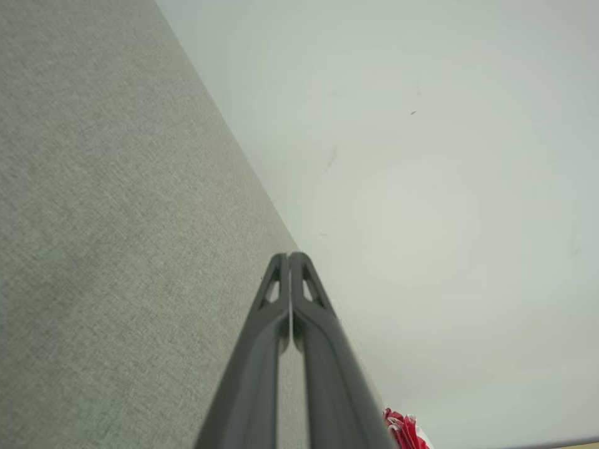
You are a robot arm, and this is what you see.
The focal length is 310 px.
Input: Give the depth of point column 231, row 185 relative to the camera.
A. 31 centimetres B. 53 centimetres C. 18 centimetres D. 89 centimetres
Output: A
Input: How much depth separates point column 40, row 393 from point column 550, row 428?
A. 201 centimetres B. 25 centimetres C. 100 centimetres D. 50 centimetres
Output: C
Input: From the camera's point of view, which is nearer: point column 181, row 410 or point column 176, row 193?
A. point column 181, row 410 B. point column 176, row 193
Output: A
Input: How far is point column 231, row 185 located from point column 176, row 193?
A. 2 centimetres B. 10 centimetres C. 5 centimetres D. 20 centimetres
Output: B
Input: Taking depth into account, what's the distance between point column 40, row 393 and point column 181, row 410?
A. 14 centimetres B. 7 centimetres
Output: B
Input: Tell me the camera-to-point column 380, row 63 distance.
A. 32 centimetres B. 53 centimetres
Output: B
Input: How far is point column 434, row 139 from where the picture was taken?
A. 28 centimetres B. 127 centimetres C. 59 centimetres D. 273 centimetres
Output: C
